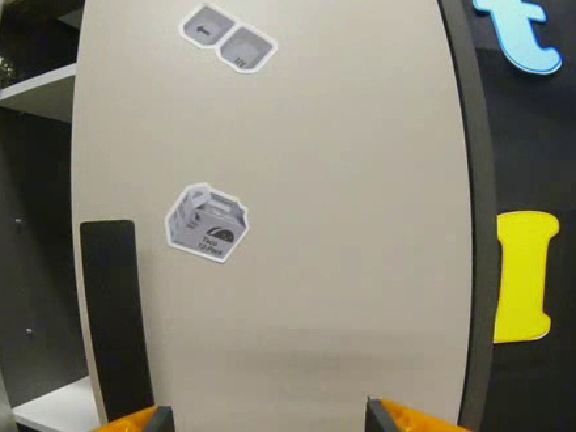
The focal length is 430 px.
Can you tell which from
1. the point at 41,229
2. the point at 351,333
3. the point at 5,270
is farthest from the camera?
the point at 41,229

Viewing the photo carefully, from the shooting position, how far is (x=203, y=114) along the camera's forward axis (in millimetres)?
241

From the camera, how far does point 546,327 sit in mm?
749

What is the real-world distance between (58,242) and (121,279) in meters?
0.420

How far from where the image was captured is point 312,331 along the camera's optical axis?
235mm

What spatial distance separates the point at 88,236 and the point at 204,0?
0.627ft

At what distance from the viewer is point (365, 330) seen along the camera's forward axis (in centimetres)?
23.5

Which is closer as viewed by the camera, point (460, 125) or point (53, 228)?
point (460, 125)

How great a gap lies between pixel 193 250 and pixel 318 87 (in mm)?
134

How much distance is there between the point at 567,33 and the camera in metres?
0.733

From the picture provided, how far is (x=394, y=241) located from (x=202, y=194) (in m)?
0.116

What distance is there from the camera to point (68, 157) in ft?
1.851

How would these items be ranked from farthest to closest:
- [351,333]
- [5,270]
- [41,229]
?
[41,229] → [5,270] → [351,333]

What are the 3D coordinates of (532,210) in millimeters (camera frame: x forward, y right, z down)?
(754, 502, -16)

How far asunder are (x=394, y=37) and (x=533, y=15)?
0.826 meters

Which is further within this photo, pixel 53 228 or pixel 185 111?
pixel 53 228

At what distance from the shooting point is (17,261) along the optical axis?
45.0 cm

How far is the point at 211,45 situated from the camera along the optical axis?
0.796 feet

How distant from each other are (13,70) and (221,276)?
1.522ft

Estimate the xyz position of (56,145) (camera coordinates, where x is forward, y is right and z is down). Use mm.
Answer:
(539, -337, -119)

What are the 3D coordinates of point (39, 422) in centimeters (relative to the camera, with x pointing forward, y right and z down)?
(37.6, -29.1, 28.0)

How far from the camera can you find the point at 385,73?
24.1cm

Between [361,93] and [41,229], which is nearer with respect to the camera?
[361,93]
